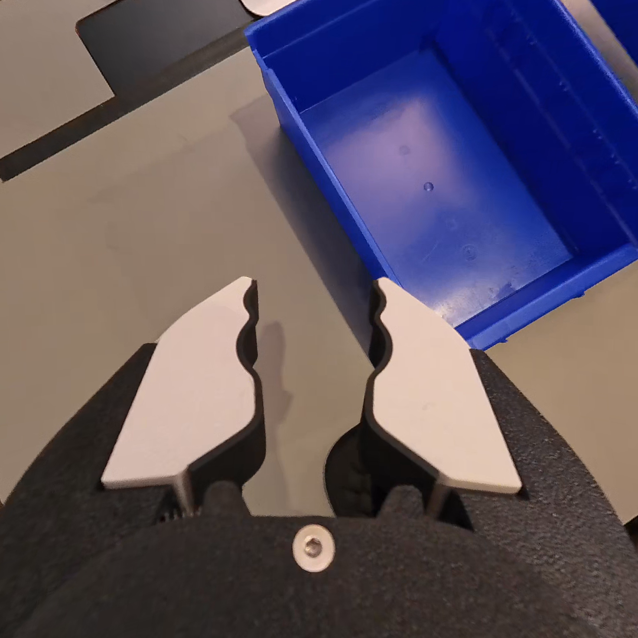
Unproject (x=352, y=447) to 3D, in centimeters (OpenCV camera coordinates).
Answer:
(2.9, 11.1, 31.2)

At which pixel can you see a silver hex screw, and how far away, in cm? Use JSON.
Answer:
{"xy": [313, 548], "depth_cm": 5.4}

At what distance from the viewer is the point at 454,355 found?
3.61 inches

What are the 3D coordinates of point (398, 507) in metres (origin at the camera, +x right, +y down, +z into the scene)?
(0.013, 0.031, 0.059)

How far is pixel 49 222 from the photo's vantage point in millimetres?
334

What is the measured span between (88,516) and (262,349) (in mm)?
271

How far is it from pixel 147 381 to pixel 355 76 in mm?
371

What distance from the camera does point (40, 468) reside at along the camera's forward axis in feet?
0.209

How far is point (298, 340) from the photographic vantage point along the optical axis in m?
0.329

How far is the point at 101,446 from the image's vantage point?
67mm

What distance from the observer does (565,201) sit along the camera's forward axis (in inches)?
12.60

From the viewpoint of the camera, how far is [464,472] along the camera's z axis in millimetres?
65

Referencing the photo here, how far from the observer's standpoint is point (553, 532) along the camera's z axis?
0.188ft

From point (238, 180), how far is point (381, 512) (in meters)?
0.340

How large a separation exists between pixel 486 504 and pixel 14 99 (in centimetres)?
50.8
